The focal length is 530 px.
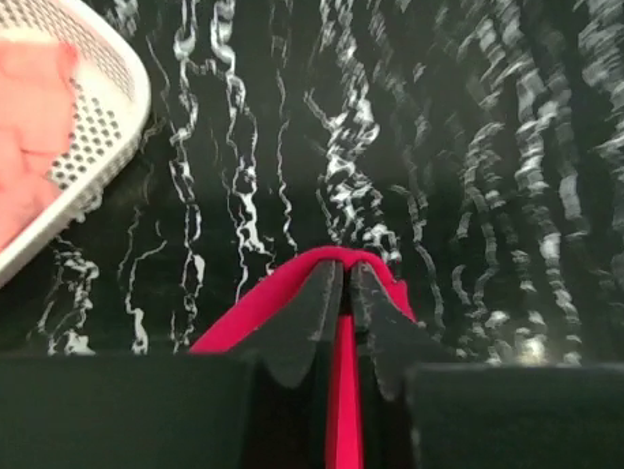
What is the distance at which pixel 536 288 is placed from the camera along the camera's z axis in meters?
0.547

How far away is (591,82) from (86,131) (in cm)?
57.0

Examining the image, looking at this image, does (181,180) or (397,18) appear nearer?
(181,180)

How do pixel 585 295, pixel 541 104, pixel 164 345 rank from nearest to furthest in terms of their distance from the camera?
pixel 164 345, pixel 585 295, pixel 541 104

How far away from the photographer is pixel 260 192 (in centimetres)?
54.7

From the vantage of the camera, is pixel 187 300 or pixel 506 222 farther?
pixel 506 222

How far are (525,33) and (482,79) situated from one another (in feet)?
0.293

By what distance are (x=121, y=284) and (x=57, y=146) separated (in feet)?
0.485

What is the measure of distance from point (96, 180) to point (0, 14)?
0.197 metres

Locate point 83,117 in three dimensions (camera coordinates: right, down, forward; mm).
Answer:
(-227, -117, 542)

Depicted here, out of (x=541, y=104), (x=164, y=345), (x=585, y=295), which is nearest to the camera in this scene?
(x=164, y=345)

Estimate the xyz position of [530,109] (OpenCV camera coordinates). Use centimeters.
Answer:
(25.3, -14.4, 59.0)

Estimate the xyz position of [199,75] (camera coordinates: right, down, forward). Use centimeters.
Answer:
(-11.9, -17.0, 56.8)

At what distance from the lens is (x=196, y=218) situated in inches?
21.13

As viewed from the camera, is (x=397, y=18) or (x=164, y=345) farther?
(x=397, y=18)

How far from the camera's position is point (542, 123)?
588mm

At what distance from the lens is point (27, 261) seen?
504 millimetres

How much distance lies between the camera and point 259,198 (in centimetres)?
54.5

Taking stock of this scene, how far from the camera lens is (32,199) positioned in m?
0.482

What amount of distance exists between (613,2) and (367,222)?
44.2cm

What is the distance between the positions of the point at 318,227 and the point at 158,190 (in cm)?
16.3

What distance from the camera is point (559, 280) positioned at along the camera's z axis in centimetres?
55.1

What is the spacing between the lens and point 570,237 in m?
0.561
